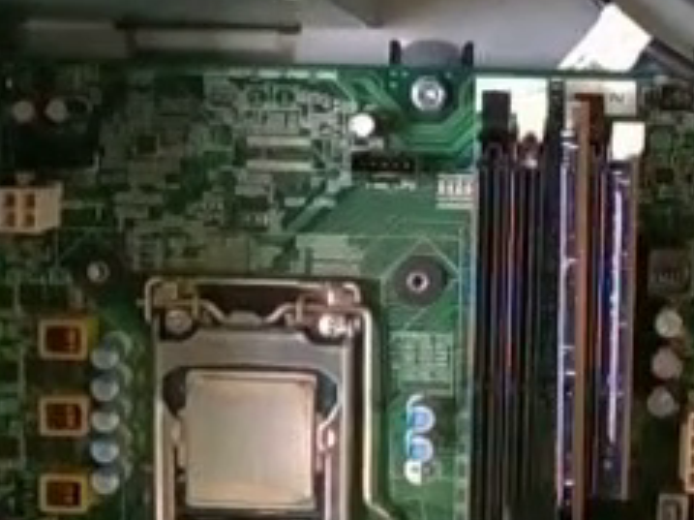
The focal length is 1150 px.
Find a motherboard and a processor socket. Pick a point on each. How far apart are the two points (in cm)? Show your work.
Motherboard: pixel (129, 338), depth ≈ 26.8 cm
Processor socket: pixel (259, 361), depth ≈ 26.6 cm
Offset across the image ≈ 3.2 cm
Depth offset = 26.8 - 26.6 = 0.2 cm
Straight-line distance = √(offset across the image² + depth offset²) = √(3.2² + 0.2²) = 3.2 cm
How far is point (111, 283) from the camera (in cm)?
26.8
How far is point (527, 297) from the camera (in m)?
0.262
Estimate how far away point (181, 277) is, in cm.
26.7
